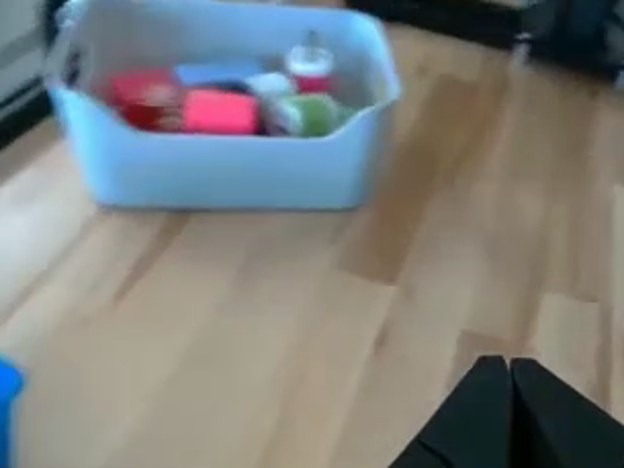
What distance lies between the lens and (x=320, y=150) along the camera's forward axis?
41.4 centimetres

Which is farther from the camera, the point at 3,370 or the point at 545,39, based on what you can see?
the point at 545,39

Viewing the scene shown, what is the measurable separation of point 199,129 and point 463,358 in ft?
0.672

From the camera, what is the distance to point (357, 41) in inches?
19.49

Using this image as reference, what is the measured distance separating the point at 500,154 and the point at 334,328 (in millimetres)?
226

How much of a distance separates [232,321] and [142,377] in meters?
0.054

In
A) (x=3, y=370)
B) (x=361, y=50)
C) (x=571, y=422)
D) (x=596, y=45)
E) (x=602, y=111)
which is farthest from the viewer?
(x=596, y=45)

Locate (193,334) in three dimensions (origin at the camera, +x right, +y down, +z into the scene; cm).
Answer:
(-6.0, 5.3, 36.2)

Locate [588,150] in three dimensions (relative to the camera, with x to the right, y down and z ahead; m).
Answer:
(0.225, -0.070, 0.516)

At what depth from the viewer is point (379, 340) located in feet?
1.181

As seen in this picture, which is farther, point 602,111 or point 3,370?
point 602,111

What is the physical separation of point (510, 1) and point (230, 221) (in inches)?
17.50

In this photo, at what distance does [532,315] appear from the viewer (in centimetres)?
37.5

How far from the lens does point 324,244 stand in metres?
0.420

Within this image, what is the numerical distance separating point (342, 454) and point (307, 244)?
15.0 centimetres

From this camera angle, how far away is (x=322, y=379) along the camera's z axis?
0.339 metres

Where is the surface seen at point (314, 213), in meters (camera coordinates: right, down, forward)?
(0.003, -0.013, 0.444)

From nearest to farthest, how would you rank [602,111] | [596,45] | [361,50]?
[361,50] → [602,111] → [596,45]

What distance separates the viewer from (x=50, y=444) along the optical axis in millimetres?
312

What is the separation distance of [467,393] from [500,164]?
433 millimetres

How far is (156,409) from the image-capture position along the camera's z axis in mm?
326

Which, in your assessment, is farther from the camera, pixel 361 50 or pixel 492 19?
pixel 492 19

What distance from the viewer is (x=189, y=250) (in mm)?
412
